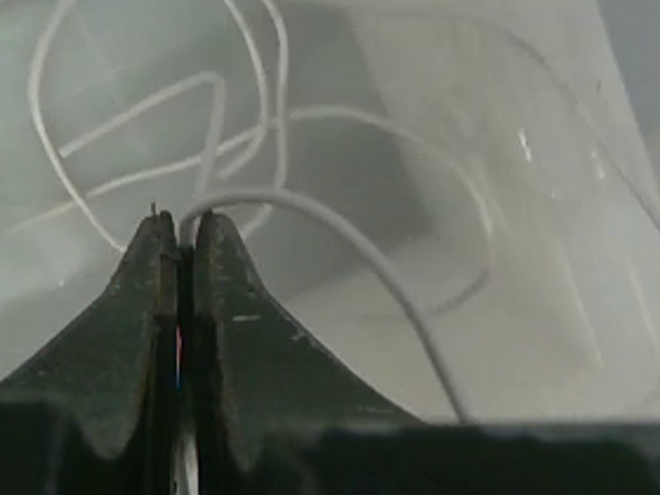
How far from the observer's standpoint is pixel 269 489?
35 millimetres

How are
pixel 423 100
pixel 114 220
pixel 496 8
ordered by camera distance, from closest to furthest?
pixel 496 8, pixel 423 100, pixel 114 220

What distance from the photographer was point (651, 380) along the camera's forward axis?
0.577 ft

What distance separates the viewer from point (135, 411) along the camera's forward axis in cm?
7.6

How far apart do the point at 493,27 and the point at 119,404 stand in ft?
0.316

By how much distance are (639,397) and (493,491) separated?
0.150 m

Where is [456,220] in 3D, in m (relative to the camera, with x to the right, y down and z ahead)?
(0.027, -0.006, 0.207)

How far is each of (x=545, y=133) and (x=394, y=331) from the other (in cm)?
7.4

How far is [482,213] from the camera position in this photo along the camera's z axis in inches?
7.45

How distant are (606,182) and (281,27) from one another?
0.282 ft

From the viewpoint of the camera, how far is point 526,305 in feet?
0.609

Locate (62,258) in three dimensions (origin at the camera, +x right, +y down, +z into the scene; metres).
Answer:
(-0.064, 0.003, 0.216)

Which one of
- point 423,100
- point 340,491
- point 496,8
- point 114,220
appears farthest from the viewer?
point 114,220

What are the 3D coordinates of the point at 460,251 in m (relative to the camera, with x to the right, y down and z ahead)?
(0.028, 0.000, 0.212)

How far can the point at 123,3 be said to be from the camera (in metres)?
0.200

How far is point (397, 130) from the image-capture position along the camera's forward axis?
0.220m

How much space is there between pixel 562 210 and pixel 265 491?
13.4cm

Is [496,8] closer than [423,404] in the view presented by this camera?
Yes

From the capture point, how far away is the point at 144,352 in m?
0.092

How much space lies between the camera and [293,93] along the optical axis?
217 millimetres

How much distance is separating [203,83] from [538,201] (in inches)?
3.39

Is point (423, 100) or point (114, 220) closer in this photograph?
point (423, 100)
